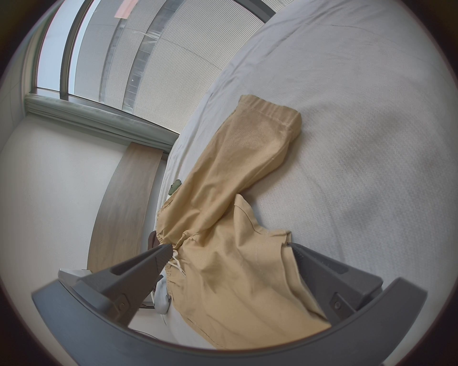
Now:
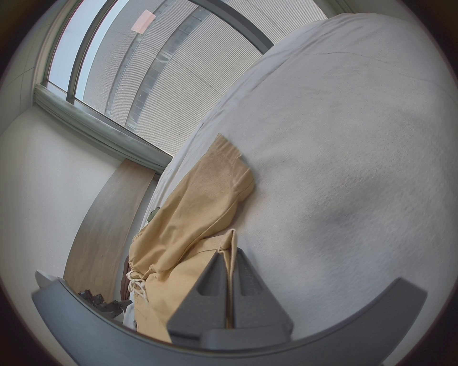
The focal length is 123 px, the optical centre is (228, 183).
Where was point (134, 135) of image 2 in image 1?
[137, 117]
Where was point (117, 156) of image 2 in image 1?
[122, 142]
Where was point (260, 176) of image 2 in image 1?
[304, 121]
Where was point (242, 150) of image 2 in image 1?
[279, 104]
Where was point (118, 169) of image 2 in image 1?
[125, 154]
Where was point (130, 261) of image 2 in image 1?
[159, 233]
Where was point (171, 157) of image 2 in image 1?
[177, 134]
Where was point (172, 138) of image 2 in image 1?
[177, 114]
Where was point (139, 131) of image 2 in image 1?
[139, 114]
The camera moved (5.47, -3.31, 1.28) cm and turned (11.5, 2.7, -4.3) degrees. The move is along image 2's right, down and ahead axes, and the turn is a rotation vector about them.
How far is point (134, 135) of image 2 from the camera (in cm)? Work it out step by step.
In image 1: (137, 117)
Lens distortion: too large to triangulate
Depth ≈ 108.2 cm
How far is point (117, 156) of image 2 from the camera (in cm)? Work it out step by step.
In image 1: (122, 142)
Lens distortion: too large to triangulate
Depth ≈ 107.5 cm
